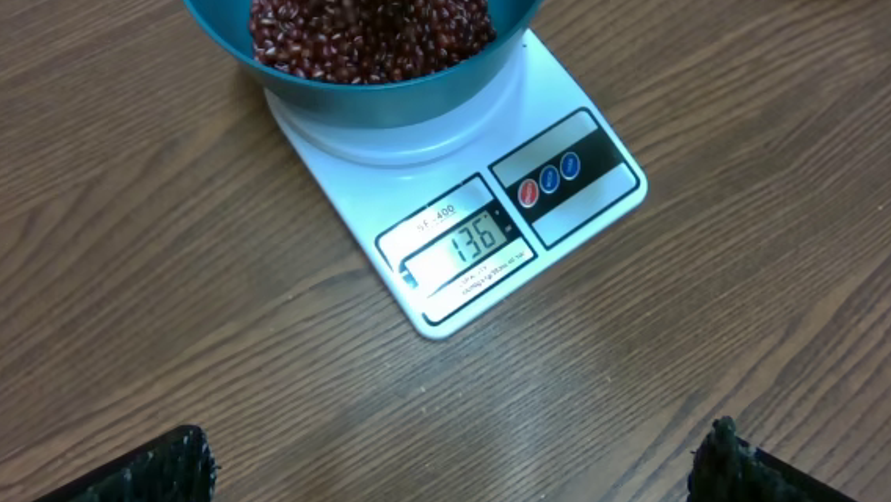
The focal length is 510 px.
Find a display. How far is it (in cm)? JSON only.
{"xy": [468, 243], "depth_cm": 26.7}
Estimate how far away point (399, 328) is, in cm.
27.4
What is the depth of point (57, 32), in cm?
31.6
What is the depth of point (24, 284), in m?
0.275
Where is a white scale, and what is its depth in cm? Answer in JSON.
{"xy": [471, 193], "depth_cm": 27.1}
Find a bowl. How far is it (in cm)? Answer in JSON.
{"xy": [394, 104], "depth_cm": 21.3}
